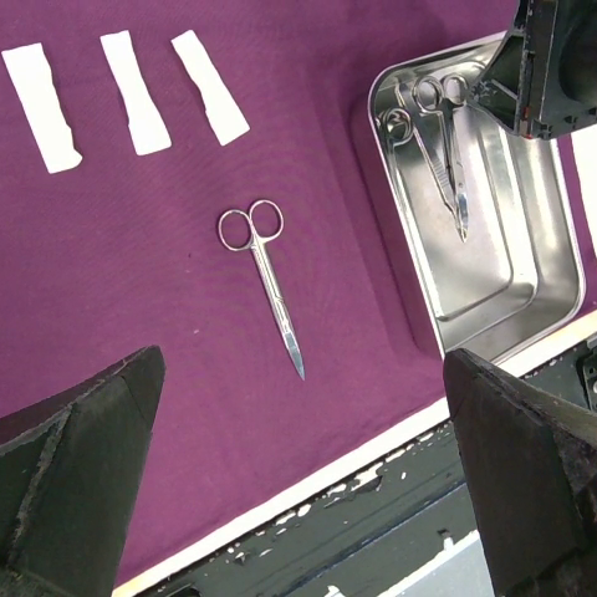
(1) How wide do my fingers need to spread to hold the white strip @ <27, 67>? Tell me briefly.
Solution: 2.1cm
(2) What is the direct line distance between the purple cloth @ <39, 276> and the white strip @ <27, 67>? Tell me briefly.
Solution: I get 12.4cm.
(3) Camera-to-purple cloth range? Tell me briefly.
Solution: About 30.0cm from the camera.
